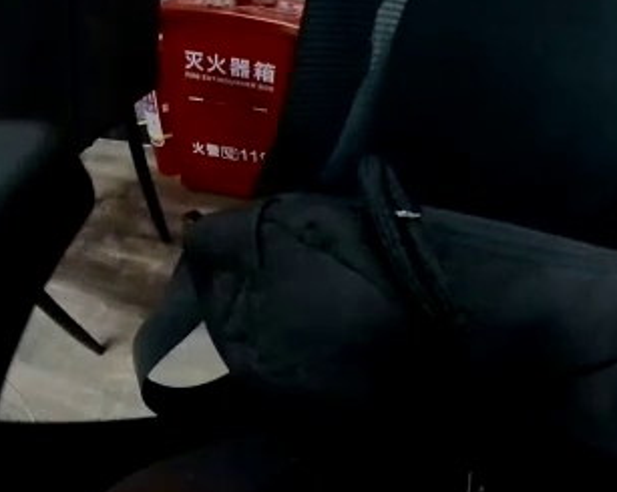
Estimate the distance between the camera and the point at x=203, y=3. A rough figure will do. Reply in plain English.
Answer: The point at x=203, y=3 is at a depth of 59 centimeters.
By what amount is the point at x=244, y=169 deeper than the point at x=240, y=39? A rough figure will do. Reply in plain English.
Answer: The depth gap between the point at x=240, y=39 and the farther point at x=244, y=169 is 28 centimeters.
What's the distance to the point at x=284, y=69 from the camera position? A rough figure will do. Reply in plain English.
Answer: The point at x=284, y=69 has a depth from the camera of 64 centimeters.
